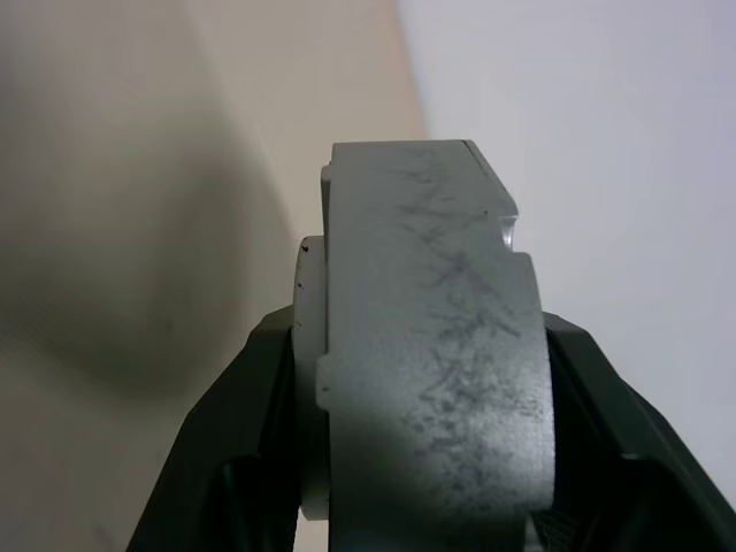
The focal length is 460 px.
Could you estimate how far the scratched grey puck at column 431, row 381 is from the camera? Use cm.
6.0 centimeters

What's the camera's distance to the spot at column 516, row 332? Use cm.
6.2 centimeters

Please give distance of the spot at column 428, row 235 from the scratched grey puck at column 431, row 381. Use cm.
2.2 centimeters

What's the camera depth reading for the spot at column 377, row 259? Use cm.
6.7 centimeters

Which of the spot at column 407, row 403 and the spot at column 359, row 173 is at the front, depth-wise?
the spot at column 407, row 403

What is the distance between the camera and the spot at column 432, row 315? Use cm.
6.3 centimeters

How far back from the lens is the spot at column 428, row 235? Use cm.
6.9 centimeters

